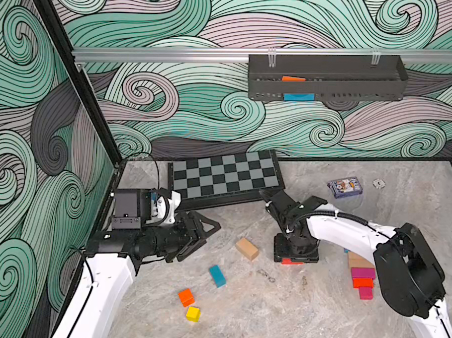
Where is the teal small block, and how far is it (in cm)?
(219, 279), 94.0 cm
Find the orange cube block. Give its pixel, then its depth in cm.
(186, 297), 89.6 cm
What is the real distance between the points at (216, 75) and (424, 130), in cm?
69.5
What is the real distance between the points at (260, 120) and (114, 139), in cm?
49.8
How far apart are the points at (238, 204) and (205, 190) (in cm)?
10.9
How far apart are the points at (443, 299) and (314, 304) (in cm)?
37.4
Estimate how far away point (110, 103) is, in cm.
111.5
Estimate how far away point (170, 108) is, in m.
1.13
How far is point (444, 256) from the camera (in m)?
1.00
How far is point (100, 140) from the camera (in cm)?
117.5
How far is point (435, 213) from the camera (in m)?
1.10
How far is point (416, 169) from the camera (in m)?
1.21
